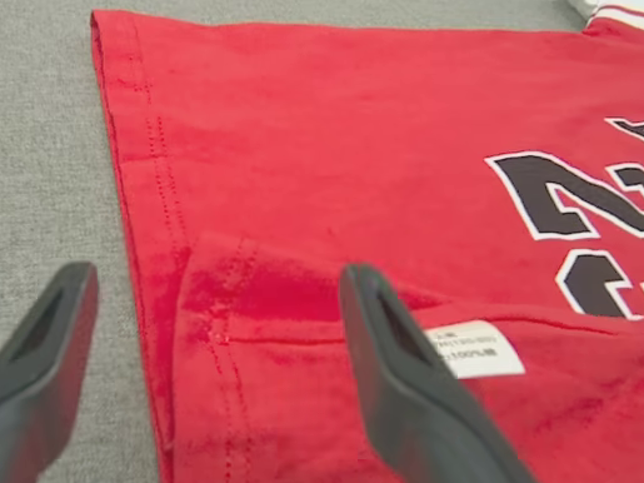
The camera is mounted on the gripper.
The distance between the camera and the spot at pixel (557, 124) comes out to 278 millimetres.
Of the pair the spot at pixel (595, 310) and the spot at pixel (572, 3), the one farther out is the spot at pixel (572, 3).
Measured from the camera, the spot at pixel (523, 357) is 165 millimetres away.
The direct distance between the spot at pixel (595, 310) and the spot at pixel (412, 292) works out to 65 millimetres.
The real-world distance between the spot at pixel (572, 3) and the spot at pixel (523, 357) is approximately 317 millimetres.
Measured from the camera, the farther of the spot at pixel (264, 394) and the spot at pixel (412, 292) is the spot at pixel (412, 292).
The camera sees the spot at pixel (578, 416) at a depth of 176 millimetres.
